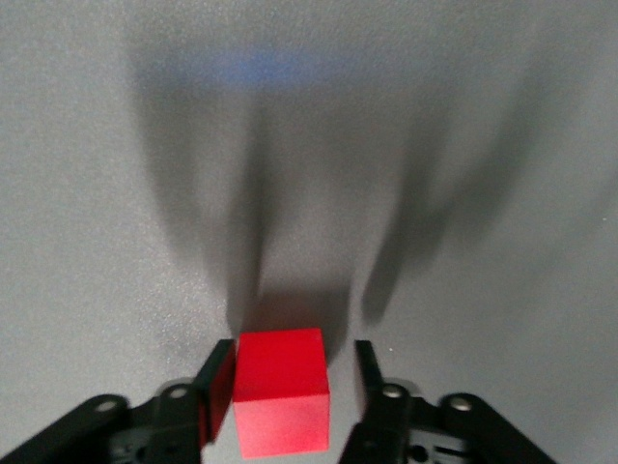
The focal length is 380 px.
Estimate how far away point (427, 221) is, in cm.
14.4
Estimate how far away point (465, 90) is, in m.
0.122
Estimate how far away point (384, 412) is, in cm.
10.5
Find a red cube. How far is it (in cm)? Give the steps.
Position in the image: (281, 398)
Opposite edges: (232, 397), (330, 388)
Size in the image = sqrt((330 - 232)**2 + (397 - 388)**2) = 98 px
Actual size ~ 3.5 cm
Depth = focal length * actual size / size in the image = 380 * 3.5 / 98 = 13.6 cm
